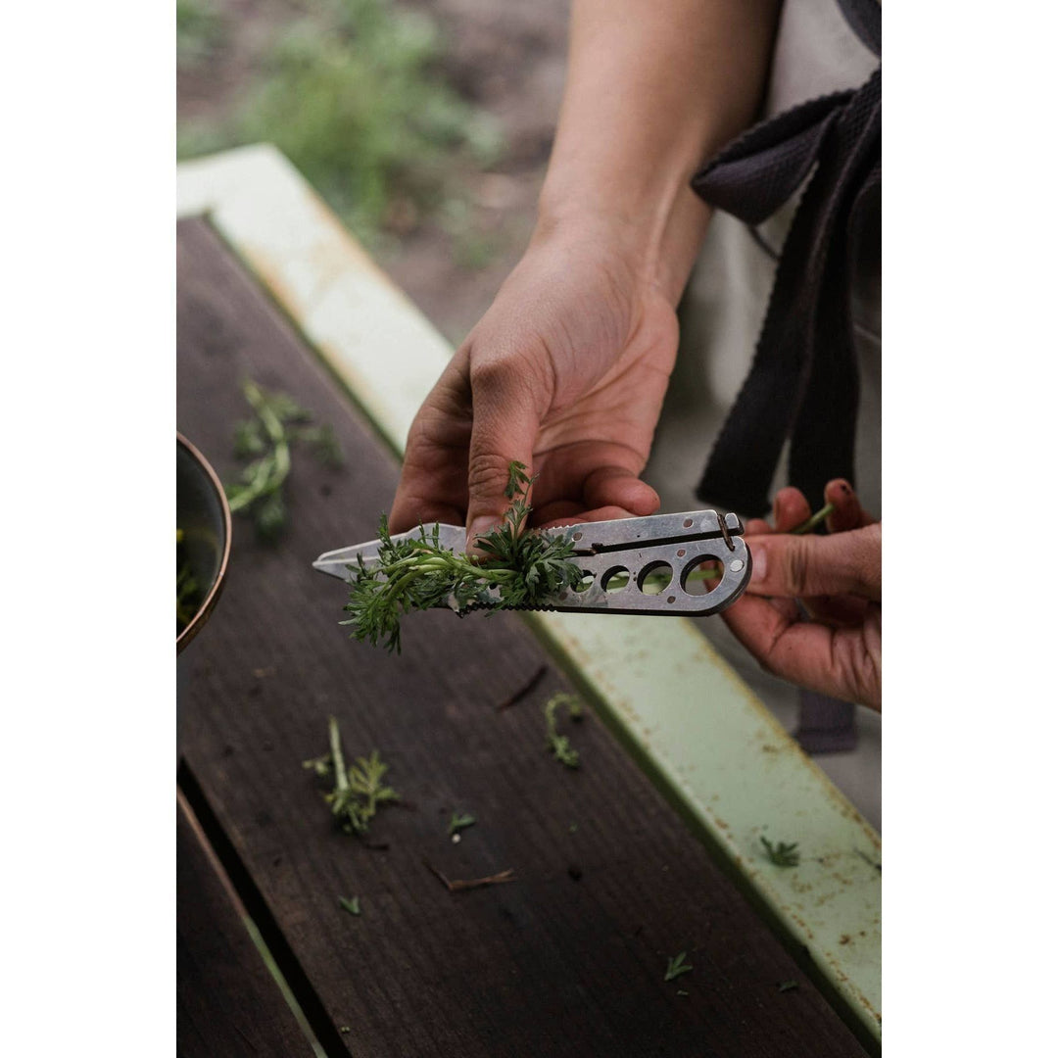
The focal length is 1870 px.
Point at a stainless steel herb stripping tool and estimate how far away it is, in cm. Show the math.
Pixel: (620, 565)
Edge pixels: (315, 562), (750, 565)
Span in the image = sqrt((750 - 315)**2 + (565 - 562)**2) = 435 px
True span ~ 17.6 cm
Distance = focal length * true span / span in the image = 1870 * 17.6 / 435 = 75.7 cm
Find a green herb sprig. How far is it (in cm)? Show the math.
Pixel: (459, 571)
Edge pixels: (345, 605), (569, 540)
Span in the image = sqrt((569 - 345)**2 + (605 - 540)**2) = 233 px
True span ~ 9.8 cm
Distance = focal length * true span / span in the image = 1870 * 9.8 / 233 = 78.7 cm
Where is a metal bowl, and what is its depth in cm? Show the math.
Pixel: (202, 532)
Edge pixels: (179, 652), (189, 441)
Span in the image = sqrt((189 - 179)**2 + (652 - 441)**2) = 211 px
True span ~ 9.6 cm
Distance = focal length * true span / span in the image = 1870 * 9.6 / 211 = 85.1 cm
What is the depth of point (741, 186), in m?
0.965
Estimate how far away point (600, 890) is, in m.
0.848
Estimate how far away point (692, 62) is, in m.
1.011
